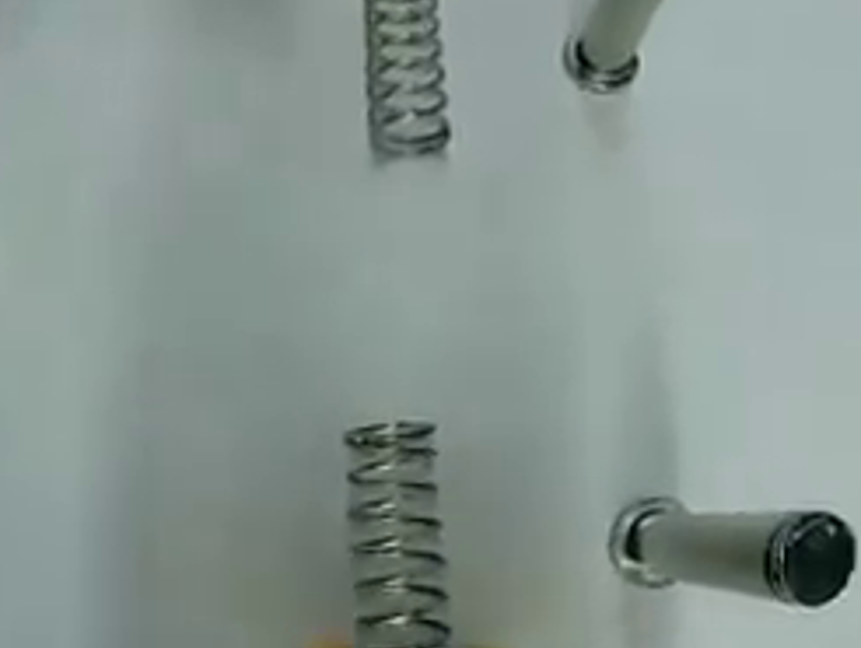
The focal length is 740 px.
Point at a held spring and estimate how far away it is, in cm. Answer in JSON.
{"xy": [397, 520], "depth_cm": 12.7}
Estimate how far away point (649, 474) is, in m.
0.129
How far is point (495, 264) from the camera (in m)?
0.139
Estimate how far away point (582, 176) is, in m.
0.144
